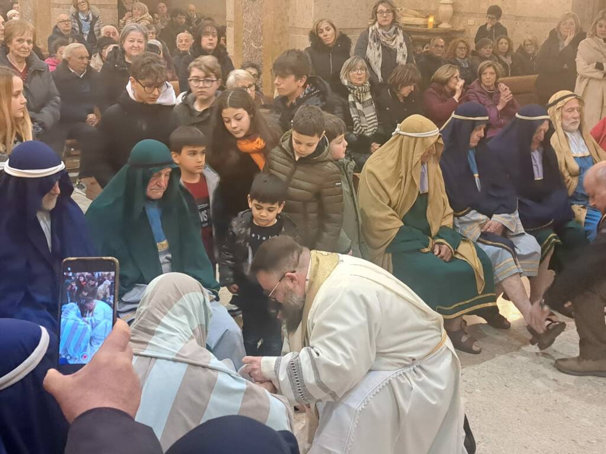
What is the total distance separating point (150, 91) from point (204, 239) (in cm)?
120

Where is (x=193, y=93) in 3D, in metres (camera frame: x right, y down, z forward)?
(-0.78, -0.95, 5.75)

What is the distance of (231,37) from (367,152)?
4.73m

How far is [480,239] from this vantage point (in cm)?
594

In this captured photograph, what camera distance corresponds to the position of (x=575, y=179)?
643 centimetres

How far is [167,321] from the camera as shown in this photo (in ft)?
10.3

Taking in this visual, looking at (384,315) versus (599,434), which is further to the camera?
(599,434)

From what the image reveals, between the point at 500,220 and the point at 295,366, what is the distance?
3.19m

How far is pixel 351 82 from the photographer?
745 cm

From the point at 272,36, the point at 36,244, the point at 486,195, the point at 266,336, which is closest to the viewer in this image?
the point at 36,244

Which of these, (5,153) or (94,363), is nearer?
(94,363)

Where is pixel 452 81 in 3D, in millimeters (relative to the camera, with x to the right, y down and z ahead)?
(1538, -1502, 8273)

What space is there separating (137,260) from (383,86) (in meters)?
4.05

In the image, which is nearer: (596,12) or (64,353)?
(64,353)

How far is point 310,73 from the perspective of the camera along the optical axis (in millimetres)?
7523

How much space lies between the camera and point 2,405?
2.01 m

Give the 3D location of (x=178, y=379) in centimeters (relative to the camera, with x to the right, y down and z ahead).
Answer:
(-46, 56, 294)

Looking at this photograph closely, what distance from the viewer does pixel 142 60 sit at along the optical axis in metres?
5.66

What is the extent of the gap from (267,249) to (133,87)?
278cm

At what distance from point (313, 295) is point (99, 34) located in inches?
366

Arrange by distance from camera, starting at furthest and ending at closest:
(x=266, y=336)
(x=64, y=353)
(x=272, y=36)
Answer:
(x=272, y=36), (x=266, y=336), (x=64, y=353)

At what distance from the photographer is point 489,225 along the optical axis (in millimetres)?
5992

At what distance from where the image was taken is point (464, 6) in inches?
517
